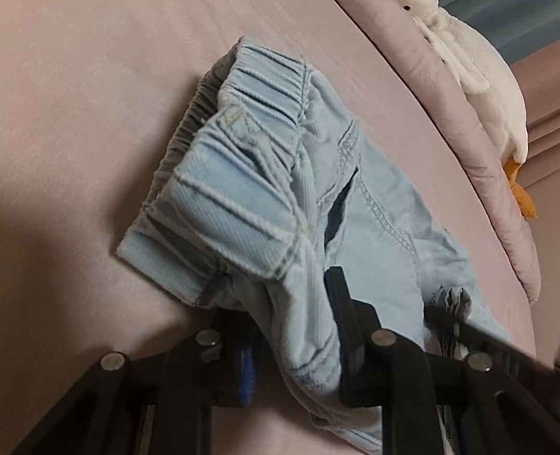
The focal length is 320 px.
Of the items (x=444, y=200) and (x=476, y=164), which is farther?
(x=476, y=164)

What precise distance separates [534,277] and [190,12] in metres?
1.068

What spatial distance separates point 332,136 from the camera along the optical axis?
0.136m

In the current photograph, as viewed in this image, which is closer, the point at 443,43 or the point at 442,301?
the point at 442,301

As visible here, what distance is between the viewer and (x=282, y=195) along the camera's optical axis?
8.2 centimetres

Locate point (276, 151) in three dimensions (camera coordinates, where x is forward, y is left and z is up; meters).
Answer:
(0.092, 0.001, 0.023)

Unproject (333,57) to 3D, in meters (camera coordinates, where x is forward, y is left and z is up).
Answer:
(0.284, -0.053, 0.170)

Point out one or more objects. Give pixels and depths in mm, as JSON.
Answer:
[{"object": "white plush duck", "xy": [471, 66], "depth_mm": 582}, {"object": "pink bed sheet", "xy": [40, 92], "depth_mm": 83}]

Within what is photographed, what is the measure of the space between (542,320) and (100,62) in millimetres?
1515

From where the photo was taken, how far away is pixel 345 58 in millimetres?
307

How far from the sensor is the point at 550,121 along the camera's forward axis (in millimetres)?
1109

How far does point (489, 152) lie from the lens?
587mm

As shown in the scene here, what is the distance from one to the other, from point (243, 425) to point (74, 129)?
0.127 meters

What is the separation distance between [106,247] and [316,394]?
78 mm

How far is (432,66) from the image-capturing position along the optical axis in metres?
0.467

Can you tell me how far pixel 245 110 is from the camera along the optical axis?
0.090 metres

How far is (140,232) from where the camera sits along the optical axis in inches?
3.55
